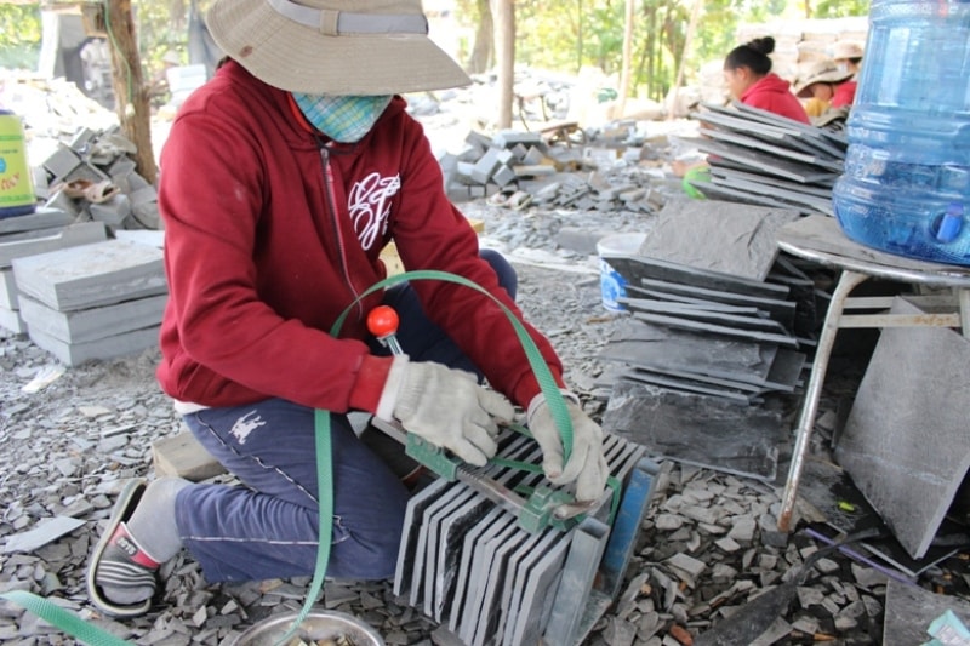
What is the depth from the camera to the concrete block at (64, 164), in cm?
571.9
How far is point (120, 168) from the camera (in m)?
5.840
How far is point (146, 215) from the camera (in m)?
5.352
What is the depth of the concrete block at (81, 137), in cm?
602.0
